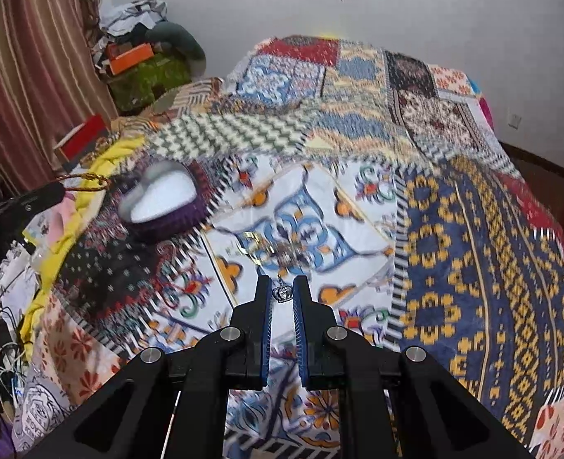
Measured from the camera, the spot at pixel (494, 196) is 19cm away.
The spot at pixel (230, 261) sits 23cm from the camera.
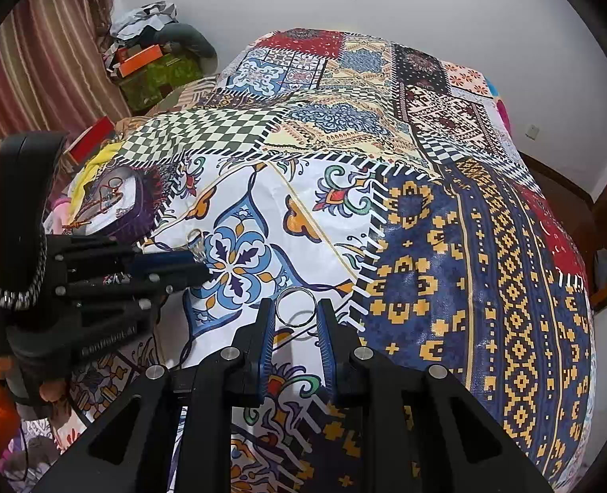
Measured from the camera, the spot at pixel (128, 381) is 12cm away.
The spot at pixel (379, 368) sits 7cm from the camera.
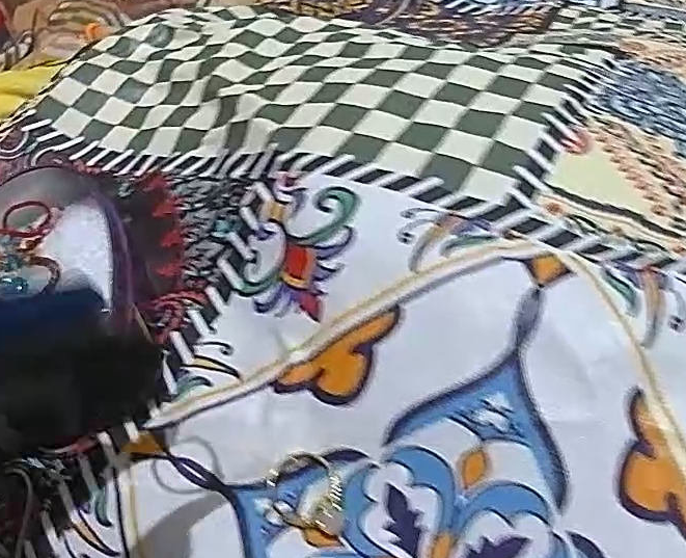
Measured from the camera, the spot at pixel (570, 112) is 22cm away.
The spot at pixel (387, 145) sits 21cm from the camera.
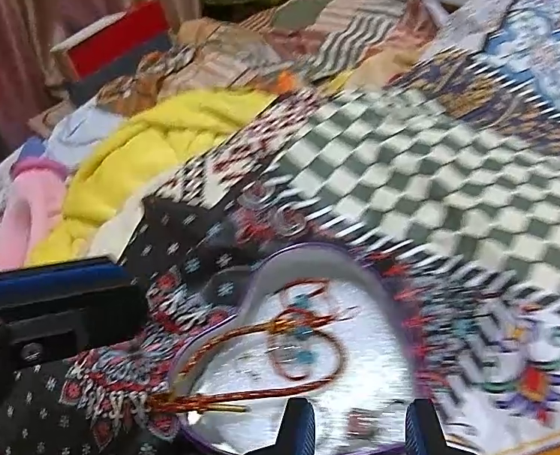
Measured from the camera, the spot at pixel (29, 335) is 10cm away.
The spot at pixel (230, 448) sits 16cm from the camera.
